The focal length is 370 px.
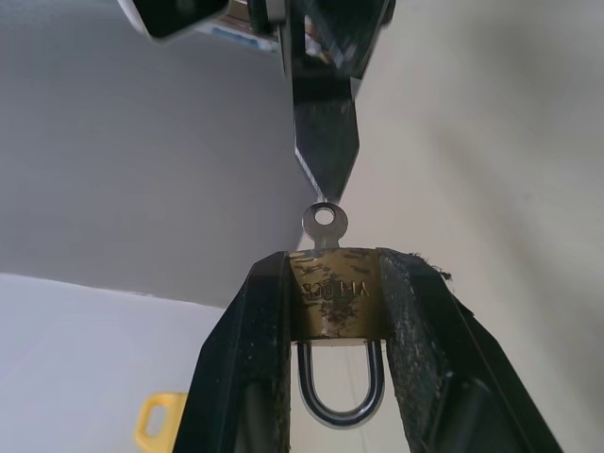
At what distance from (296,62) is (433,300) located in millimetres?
85

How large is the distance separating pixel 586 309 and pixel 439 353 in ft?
0.43

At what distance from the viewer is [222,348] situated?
0.215 ft

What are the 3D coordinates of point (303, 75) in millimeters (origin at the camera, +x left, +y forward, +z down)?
(0, 117, -48)

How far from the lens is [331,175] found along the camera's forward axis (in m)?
0.12

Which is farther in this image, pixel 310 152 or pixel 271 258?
pixel 310 152

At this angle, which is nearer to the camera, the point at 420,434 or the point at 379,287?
the point at 420,434

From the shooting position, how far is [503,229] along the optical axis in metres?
0.20

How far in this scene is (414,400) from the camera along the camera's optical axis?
0.07 meters

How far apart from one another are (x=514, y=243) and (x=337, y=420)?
0.491 feet

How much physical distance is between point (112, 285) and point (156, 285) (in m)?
0.09

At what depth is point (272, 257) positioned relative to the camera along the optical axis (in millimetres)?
91

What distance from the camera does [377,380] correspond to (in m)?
0.09

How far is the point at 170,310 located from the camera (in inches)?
31.81

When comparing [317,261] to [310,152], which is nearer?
[317,261]

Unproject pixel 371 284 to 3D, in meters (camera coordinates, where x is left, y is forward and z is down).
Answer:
(-0.016, 0.088, 0.013)

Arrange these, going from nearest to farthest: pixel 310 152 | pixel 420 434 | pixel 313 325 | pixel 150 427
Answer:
pixel 420 434 → pixel 313 325 → pixel 310 152 → pixel 150 427

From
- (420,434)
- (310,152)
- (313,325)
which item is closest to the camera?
(420,434)

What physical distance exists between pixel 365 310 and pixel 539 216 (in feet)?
0.47

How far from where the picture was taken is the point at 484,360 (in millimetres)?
60

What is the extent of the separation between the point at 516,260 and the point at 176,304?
2.497 feet

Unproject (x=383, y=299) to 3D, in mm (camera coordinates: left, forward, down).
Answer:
(-19, 87, 17)

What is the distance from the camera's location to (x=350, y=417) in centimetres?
9.1
